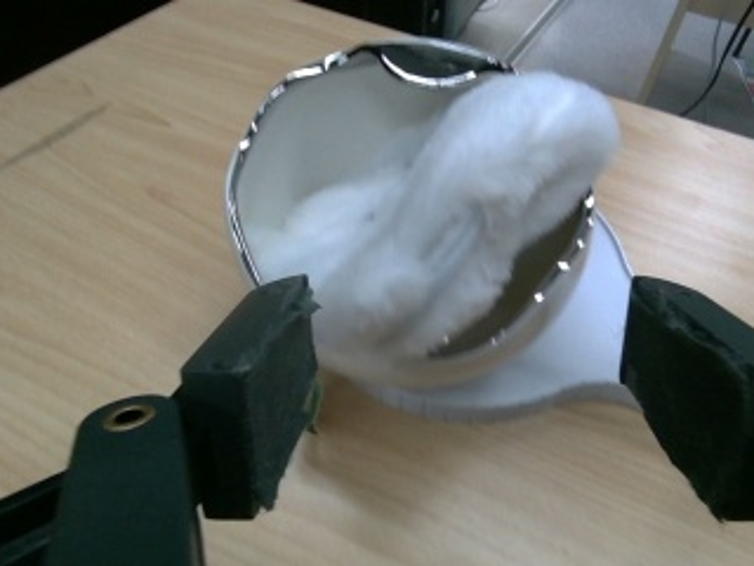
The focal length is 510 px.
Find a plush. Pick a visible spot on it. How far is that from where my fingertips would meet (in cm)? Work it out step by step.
Where the fingertips would meet: pixel (468, 312), depth ≈ 11.2 cm
Plush: pixel (406, 239), depth ≈ 12.8 cm
Forward = object depth - fingertip depth = 12.8 - 11.2 = 1.6 cm
Right of the fingertips ≈ -1.4 cm
Down from the fingertips ≈ -1.7 cm
Total distance = sqrt(forward^2 + right^2 + down^2) = sqrt(1.6^2 + (-1.4)^2 + (-1.7)^2) = 2.7 cm
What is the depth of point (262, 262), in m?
0.170
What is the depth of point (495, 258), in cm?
14.1
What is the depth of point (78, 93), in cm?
35.7
